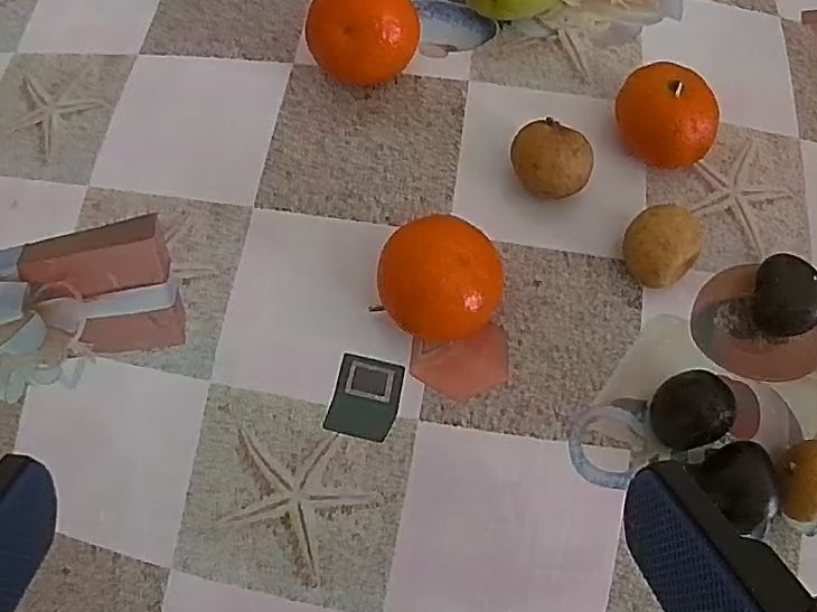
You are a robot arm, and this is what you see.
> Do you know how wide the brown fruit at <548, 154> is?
I'd put it at 2.7 cm.
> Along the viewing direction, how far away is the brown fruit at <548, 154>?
The depth is 20.6 cm.
